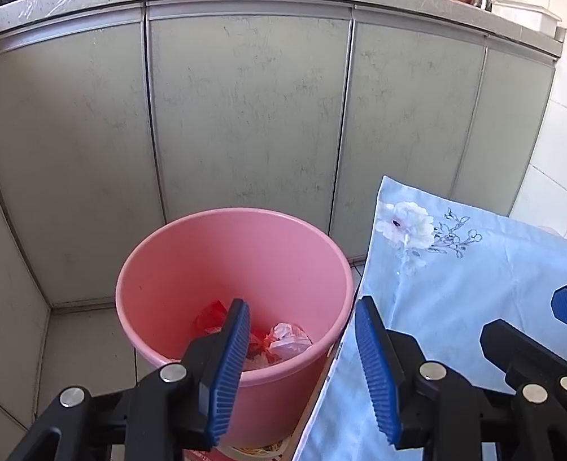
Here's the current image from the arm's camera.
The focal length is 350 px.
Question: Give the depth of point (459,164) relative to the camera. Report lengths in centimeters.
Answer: 88.7 cm.

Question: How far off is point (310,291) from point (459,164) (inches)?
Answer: 28.6 in.

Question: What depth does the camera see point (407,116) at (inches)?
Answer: 29.5 in.

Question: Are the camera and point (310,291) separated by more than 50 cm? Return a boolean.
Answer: False

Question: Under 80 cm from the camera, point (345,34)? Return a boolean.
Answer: True

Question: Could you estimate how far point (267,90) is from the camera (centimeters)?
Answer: 63.1 cm.

